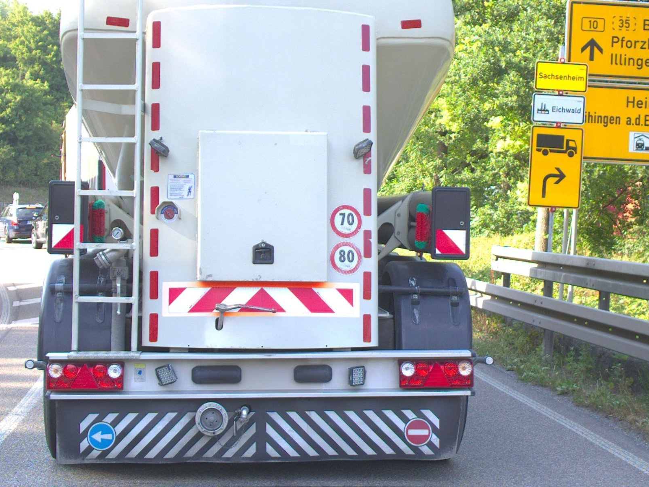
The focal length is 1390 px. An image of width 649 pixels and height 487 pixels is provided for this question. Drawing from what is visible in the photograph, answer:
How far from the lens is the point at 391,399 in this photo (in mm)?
7827

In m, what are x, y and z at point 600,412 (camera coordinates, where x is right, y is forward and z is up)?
(2.18, 10.99, -1.32)

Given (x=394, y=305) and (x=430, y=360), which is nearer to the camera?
(x=430, y=360)

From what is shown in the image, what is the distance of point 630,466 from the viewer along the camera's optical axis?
8.74 meters

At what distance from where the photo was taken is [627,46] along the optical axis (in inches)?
693

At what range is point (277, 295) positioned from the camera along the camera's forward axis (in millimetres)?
7795

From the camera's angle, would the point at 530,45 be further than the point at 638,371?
Yes

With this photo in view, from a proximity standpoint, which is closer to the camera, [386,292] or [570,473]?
[386,292]

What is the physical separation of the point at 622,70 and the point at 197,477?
36.5ft

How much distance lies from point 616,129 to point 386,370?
10538mm

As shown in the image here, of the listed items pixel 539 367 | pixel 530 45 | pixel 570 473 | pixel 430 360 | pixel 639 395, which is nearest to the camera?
pixel 430 360

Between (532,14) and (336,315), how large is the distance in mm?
18303

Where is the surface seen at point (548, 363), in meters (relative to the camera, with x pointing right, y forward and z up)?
(2.14, 13.31, -1.14)

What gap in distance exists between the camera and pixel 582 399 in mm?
11593

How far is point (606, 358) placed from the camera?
12.8m

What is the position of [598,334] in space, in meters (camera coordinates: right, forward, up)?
(2.38, 12.07, -0.78)

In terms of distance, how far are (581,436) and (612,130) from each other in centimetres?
840

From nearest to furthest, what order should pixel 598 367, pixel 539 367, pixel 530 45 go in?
pixel 598 367
pixel 539 367
pixel 530 45

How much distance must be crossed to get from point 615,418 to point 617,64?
26.4ft

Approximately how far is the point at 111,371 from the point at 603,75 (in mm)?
11257

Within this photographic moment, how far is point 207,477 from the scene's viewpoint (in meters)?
8.02

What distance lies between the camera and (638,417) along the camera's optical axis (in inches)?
406

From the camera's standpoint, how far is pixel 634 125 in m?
17.6
